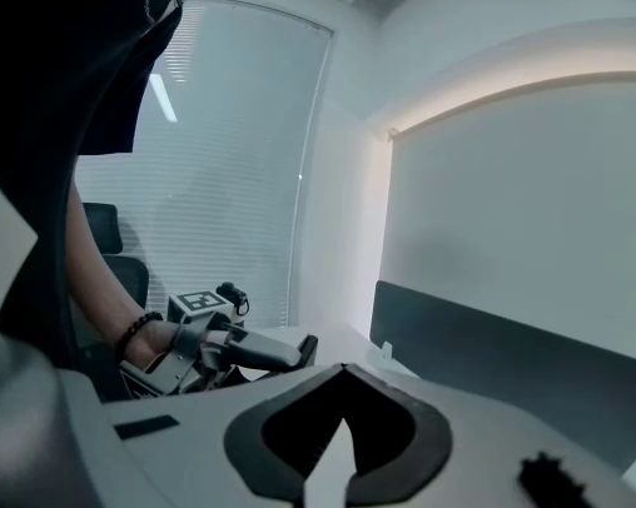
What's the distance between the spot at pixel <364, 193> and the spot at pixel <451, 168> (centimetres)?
39.7 cm.

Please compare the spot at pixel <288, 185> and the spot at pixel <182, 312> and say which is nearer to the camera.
The spot at pixel <182, 312>.

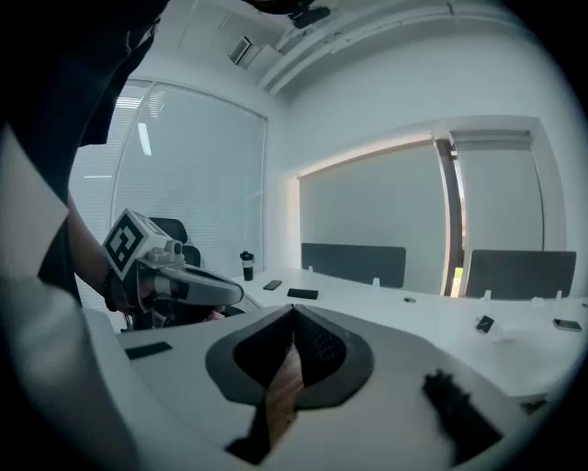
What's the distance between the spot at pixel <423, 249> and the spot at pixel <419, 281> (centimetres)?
19.8 cm.

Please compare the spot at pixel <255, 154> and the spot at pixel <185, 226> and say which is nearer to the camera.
The spot at pixel <185, 226>.

